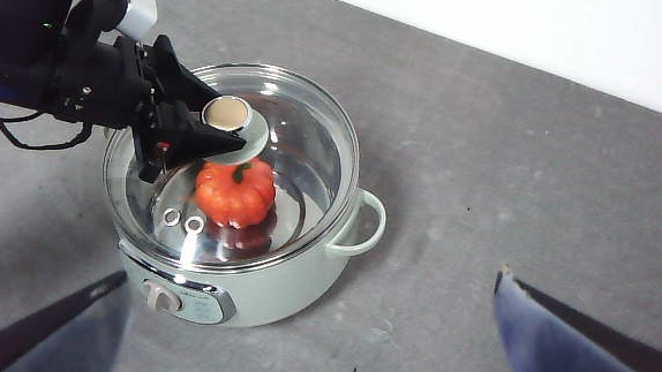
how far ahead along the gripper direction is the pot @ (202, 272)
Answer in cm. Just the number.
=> 25.5
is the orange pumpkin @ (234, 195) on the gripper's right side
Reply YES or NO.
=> NO
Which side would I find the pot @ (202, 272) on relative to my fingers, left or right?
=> left
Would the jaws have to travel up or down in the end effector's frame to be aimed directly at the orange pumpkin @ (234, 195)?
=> down
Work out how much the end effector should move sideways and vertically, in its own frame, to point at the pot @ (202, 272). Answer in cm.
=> 9.1 to the left, 14.8 down
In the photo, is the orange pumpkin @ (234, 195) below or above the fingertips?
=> above
